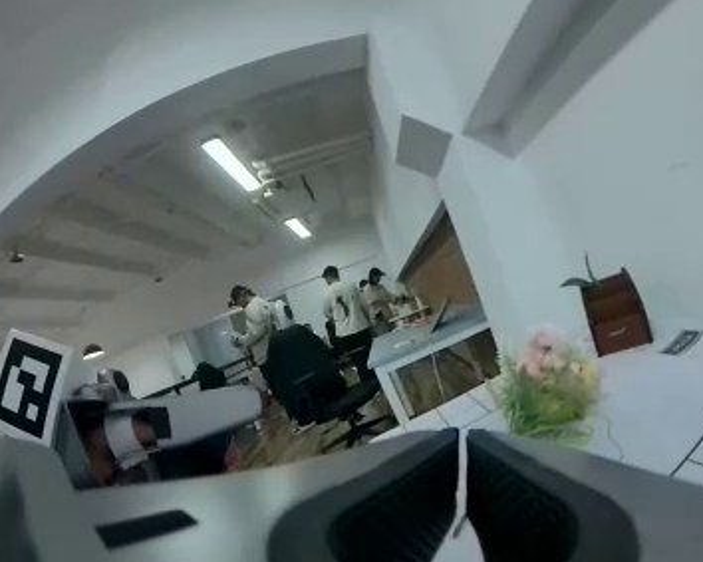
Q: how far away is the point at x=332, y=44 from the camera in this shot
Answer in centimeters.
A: about 119.6 centimeters
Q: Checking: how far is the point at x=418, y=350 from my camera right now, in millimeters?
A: about 1437 millimeters
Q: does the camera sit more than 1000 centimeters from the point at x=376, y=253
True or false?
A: false
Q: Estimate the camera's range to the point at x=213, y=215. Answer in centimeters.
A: about 541.4 centimeters
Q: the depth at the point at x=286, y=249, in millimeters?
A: about 6333 millimeters
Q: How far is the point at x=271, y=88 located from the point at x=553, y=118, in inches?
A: about 51.7 inches
